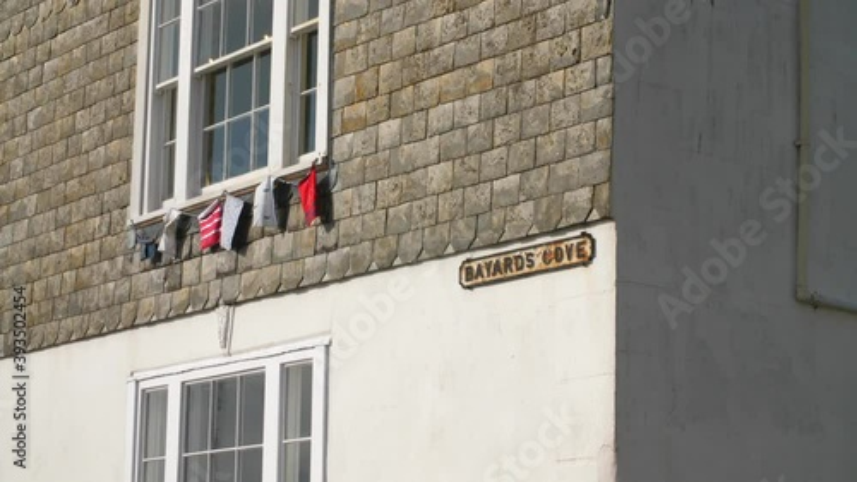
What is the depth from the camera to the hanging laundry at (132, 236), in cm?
1579.7
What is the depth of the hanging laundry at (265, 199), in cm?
1428.9
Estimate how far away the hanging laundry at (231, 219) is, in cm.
1467.2
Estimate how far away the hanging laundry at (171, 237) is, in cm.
1534.4
